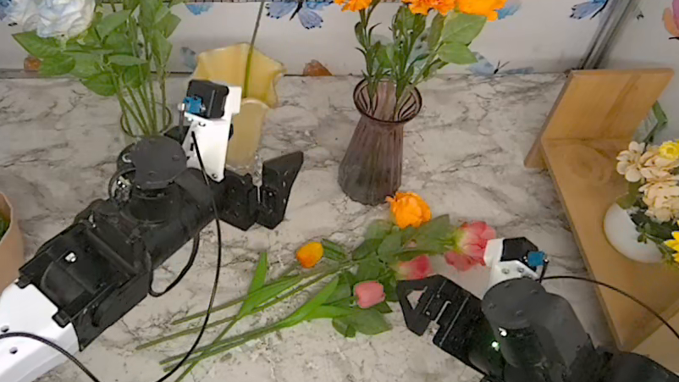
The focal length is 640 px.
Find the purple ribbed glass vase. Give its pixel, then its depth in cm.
(371, 164), 99.7 cm
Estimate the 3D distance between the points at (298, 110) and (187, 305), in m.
0.428
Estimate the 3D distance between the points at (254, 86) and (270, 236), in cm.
23.8
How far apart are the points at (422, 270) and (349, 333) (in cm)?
14.0
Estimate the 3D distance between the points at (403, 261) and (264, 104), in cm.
30.8
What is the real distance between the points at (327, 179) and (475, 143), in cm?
28.4
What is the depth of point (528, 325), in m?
0.550
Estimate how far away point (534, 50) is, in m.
1.215
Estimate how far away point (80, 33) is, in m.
0.779
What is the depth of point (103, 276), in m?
0.510
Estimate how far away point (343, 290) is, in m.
0.923
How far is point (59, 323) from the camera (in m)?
0.483
